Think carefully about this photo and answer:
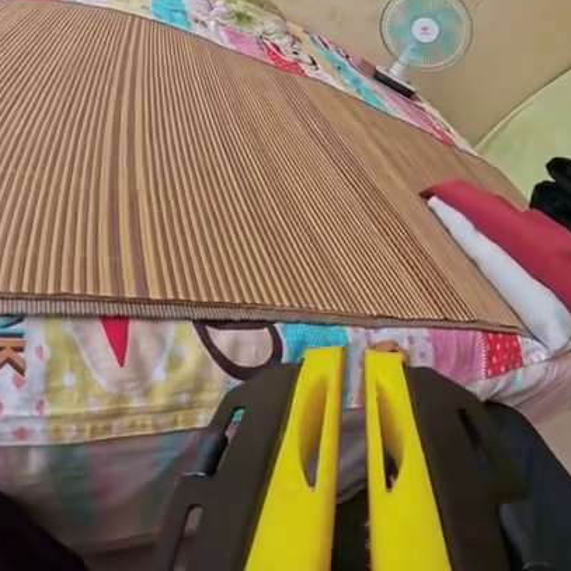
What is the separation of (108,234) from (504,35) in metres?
2.15

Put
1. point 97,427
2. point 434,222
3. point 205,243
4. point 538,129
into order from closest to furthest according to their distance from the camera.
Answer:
point 97,427, point 205,243, point 434,222, point 538,129

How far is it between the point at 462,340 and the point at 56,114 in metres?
0.52

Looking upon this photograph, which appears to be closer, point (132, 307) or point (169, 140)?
point (132, 307)

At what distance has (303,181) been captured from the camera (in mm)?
519

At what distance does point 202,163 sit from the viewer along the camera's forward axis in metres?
0.43

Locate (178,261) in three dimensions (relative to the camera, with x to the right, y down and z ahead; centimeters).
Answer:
(-8.3, -2.0, 30.8)

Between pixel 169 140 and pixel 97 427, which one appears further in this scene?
pixel 169 140

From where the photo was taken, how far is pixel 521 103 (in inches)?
76.57

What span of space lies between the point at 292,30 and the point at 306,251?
130.2 cm

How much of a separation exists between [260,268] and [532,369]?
17.62 inches

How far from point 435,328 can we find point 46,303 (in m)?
0.36

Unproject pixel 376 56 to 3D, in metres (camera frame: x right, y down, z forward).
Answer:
(0.364, -1.049, 1.634)

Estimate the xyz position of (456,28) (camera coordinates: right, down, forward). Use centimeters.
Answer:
(59.4, -101.9, 128.1)

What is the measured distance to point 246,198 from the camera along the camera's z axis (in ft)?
1.38

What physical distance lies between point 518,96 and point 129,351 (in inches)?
96.41

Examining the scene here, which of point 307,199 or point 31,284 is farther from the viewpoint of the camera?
point 307,199

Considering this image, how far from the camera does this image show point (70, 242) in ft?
0.90

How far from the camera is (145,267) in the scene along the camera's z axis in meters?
0.29

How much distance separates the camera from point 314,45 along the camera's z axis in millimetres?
1333

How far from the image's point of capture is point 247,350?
11.28 inches

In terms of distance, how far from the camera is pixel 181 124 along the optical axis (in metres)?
0.48

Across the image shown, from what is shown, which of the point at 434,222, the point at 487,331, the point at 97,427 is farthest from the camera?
the point at 434,222
